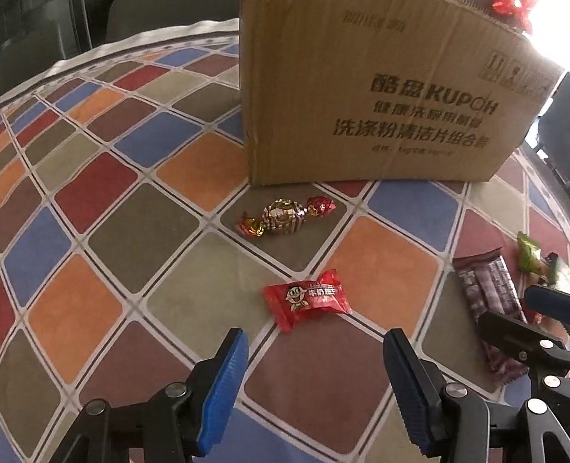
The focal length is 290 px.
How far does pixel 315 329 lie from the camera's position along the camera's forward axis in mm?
155

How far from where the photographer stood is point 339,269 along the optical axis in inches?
6.97

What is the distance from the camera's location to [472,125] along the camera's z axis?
0.170 metres

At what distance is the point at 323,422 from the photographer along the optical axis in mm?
125

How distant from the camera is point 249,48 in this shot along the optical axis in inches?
4.76

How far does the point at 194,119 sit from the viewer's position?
0.260 m

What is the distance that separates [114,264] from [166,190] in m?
0.067

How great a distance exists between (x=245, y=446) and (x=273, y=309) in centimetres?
7.7

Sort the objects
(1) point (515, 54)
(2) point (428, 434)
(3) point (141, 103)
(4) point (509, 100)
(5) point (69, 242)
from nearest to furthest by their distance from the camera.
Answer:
(2) point (428, 434) < (1) point (515, 54) < (4) point (509, 100) < (5) point (69, 242) < (3) point (141, 103)

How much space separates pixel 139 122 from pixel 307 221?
20.8cm

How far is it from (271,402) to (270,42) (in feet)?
0.580

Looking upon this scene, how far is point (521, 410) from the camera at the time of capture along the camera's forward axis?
0.050 m

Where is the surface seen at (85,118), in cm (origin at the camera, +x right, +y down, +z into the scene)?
(-24.1, -14.0, 27.1)

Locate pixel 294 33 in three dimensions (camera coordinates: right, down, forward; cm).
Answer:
(0.2, -9.3, 11.4)

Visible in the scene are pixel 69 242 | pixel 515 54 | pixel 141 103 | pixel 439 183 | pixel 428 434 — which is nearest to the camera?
pixel 428 434

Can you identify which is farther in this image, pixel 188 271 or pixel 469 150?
pixel 469 150

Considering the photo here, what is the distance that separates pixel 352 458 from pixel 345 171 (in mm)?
185

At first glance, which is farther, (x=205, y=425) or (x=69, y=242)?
(x=69, y=242)

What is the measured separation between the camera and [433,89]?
0.476 feet

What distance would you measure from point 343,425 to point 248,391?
0.053 metres

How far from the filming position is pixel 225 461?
11.1cm

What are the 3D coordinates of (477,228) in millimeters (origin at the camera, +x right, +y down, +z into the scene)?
(159, -6, 206)

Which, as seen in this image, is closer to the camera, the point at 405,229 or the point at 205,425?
the point at 205,425
